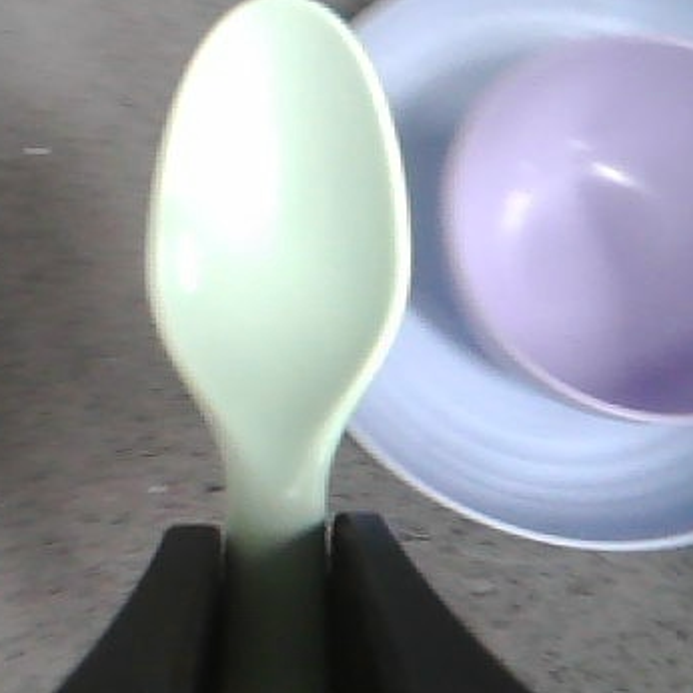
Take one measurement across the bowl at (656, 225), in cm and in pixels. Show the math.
True size: about 12.9 cm
Edge pixels: (656, 39), (656, 419)
Apparent size = 419 - 39 = 380 px
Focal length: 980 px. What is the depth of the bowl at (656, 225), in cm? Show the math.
Depth = focal length * true size / apparent size = 980 * 12.9 / 380 = 33.3 cm
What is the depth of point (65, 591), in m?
0.319
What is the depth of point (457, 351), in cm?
32.9
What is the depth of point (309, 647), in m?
0.112
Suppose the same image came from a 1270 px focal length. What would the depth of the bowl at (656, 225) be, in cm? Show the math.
Depth = focal length * true size / apparent size = 1270 * 12.9 / 380 = 43.1 cm
